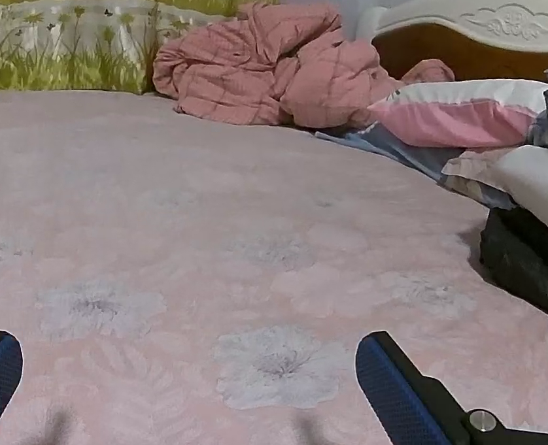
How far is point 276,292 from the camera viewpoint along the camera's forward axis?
29.3cm

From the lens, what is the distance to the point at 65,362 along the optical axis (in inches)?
7.10

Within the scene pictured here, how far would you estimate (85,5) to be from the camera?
3.428ft

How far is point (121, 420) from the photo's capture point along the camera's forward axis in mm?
157

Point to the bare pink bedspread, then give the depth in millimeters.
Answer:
(124, 247), 317 millimeters

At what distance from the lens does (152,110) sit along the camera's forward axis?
97.1 centimetres

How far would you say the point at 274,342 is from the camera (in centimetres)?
23.7

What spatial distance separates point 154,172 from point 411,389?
1.612 feet

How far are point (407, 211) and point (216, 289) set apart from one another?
0.349m

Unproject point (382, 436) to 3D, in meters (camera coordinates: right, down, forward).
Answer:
(0.059, 0.105, 0.175)

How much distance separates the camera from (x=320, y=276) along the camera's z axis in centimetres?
33.0

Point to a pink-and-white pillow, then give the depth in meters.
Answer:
(459,109), 0.658 meters

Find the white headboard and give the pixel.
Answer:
[518,23]

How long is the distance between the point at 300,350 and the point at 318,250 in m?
0.153

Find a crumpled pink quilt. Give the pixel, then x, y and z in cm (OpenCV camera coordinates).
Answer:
[269,69], at (-0.2, -42.3, 106.4)

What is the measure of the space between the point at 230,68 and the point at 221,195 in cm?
72.4

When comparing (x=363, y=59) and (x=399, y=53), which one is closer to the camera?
(x=363, y=59)

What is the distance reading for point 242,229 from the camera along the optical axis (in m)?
0.397

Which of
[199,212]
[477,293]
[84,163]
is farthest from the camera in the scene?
[84,163]

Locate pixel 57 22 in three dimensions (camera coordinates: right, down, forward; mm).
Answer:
(-674, -664, 1050)

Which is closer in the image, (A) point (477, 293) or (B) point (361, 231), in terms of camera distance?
(A) point (477, 293)
